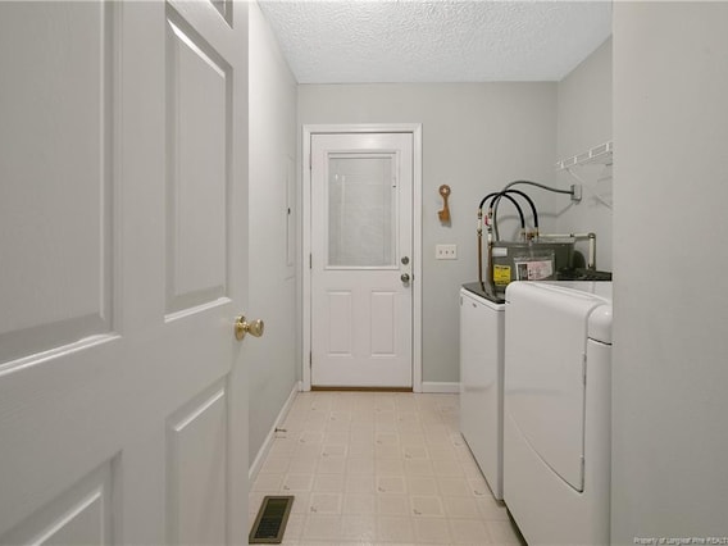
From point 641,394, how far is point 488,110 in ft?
9.12

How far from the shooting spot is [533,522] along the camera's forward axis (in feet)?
4.41

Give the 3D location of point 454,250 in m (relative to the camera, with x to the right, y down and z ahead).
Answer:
(0.70, -0.17, 3.15)

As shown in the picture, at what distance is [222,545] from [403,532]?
92 centimetres

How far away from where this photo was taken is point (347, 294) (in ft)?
10.5

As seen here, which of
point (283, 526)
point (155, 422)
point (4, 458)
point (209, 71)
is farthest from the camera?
point (283, 526)

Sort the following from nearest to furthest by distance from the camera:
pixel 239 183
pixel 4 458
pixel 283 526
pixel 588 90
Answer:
1. pixel 4 458
2. pixel 239 183
3. pixel 283 526
4. pixel 588 90

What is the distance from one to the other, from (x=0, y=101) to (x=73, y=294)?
220mm

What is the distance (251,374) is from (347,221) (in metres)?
1.55

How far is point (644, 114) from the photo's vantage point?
791 mm

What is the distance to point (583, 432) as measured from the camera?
1.04 meters

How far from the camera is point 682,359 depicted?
0.68m

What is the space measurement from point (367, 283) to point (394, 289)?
0.22 metres

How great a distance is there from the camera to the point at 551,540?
1.21m

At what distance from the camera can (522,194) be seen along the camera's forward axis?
2.82 metres

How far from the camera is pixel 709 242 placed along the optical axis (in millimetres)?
627

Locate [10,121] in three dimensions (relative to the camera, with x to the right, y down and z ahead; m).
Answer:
(-0.36, -0.15, 0.41)

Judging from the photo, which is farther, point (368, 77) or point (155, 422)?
point (368, 77)

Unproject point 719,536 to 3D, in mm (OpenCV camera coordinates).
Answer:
(534, 395, 611)

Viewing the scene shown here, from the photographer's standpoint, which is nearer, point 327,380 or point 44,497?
point 44,497

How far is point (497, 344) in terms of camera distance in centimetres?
171

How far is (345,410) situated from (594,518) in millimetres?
1976

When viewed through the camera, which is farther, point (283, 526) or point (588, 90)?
point (588, 90)
